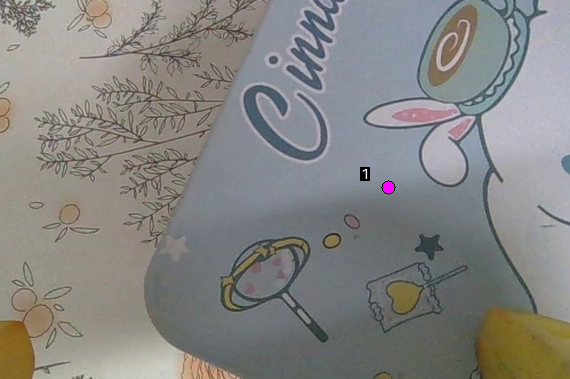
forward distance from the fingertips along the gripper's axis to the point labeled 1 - 0.018 m.
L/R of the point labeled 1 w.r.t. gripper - Right.
